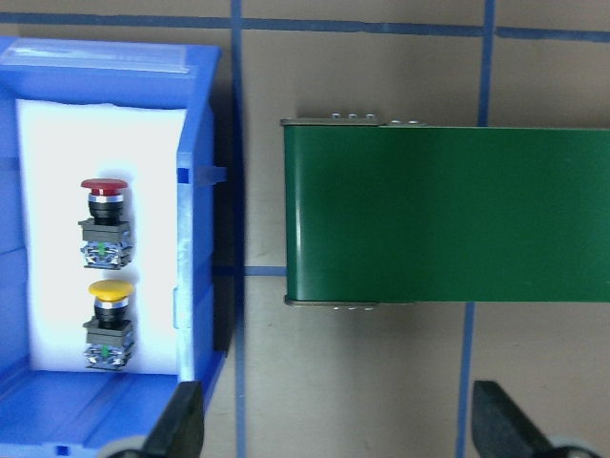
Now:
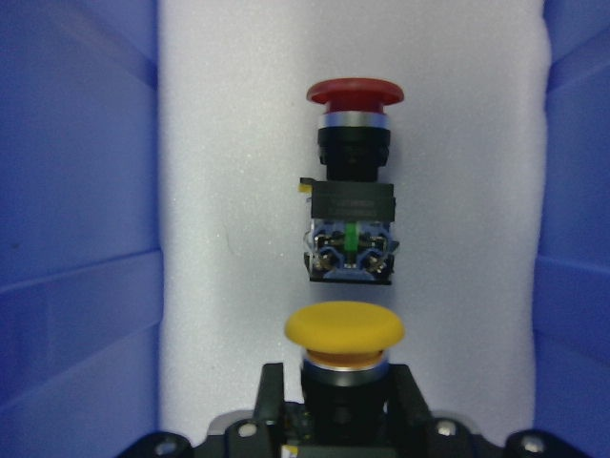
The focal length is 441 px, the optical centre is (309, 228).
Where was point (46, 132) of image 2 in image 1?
out of view
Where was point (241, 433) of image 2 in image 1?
on the gripper
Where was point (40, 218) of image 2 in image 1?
out of view
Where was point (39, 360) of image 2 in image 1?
out of view
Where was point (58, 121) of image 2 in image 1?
out of view
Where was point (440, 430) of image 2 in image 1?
on the gripper
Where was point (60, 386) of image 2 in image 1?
out of view
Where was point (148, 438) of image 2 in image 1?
on the gripper
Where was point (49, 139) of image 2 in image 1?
out of view
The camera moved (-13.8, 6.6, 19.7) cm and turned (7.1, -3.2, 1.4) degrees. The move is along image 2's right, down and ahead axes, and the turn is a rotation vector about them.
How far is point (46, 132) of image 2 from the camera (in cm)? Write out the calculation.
Match in image 1: out of view, so can't triangulate
Depth ~ 12.6 cm
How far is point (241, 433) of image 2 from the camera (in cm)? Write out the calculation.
Match in image 1: it moves with the camera, so can't triangulate
Depth ~ 11.0 cm
